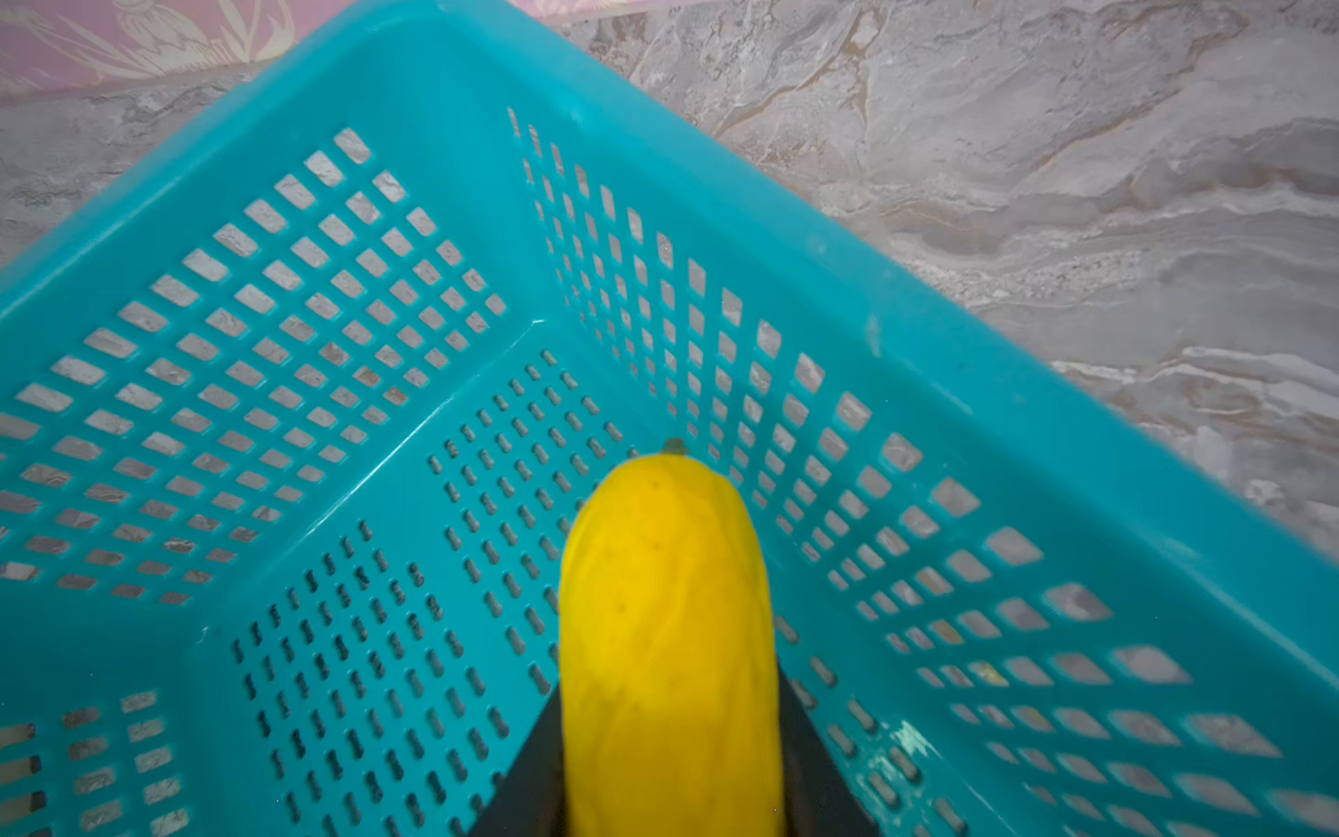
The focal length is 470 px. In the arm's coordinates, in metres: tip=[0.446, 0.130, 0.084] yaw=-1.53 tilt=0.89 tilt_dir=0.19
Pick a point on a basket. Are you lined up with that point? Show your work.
Basket: pixel (439, 277)
Spot straight below the gripper: (672, 679)
Offset right in the picture ≈ -0.097 m
Offset up in the picture ≈ 0.125 m
Picture right, in the arm's axes = (cos(yaw), sin(yaw)) = (cos(-1.53), sin(-1.53)) = (0.041, -0.999)
Picture up, in the arm's axes = (-sin(yaw), cos(yaw)) = (0.999, 0.041)
Move = offset right × picture right + offset up × picture up = -0.097 × (0.041, -0.999) + 0.125 × (0.999, 0.041) = (0.121, 0.102) m
Goal = tip + move = (0.446, 0.130) + (0.121, 0.102) = (0.567, 0.232) m
Length of the move = √(0.121² + 0.102²) = 0.158 m
Lined up (within 0.02 m)? 0.158 ≥ 0.02, so no
